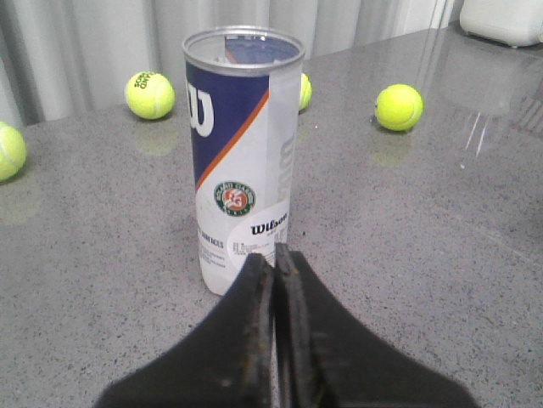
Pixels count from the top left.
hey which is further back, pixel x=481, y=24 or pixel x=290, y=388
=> In terms of distance to the camera, between pixel x=481, y=24 and pixel x=290, y=388 the larger belongs to pixel x=481, y=24.
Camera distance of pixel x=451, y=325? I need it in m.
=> The picture puts pixel x=451, y=325 at a depth of 0.334 meters.
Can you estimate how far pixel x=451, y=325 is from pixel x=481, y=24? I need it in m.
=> The distance of pixel x=481, y=24 from pixel x=451, y=325 is about 0.857 meters.
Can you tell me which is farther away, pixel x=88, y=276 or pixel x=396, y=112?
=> Of the pair pixel x=88, y=276 and pixel x=396, y=112, the one farther out is pixel x=396, y=112.
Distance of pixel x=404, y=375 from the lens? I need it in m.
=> Pixel x=404, y=375 appears at a camera distance of 0.062 meters.
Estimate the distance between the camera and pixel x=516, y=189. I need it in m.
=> From the viewpoint of this photo, pixel x=516, y=189 is 0.483 meters away.
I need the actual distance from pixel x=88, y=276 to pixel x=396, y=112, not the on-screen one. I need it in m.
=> The vector from pixel x=88, y=276 to pixel x=396, y=112 has a length of 0.433 meters.
